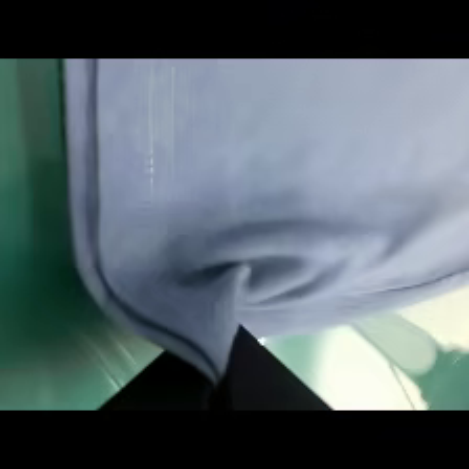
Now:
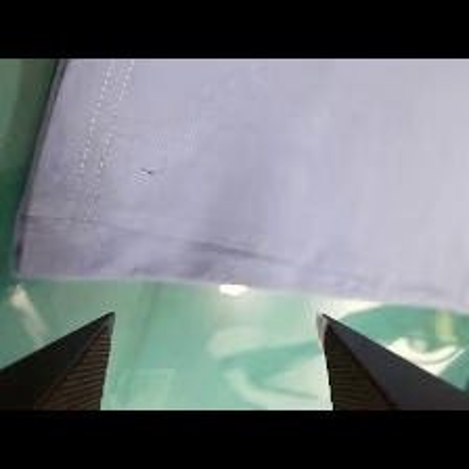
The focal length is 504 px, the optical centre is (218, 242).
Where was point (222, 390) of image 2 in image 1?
out of view
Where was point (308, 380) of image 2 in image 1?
out of view
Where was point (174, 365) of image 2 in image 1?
out of view
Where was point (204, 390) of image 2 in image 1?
out of view
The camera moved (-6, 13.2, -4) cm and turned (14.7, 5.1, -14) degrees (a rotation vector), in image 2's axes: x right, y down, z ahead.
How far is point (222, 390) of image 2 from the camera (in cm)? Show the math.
In image 1: out of view, so can't triangulate
Depth ≈ 25.6 cm
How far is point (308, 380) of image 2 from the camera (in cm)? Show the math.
In image 1: out of view, so can't triangulate
Depth ≈ 29.6 cm
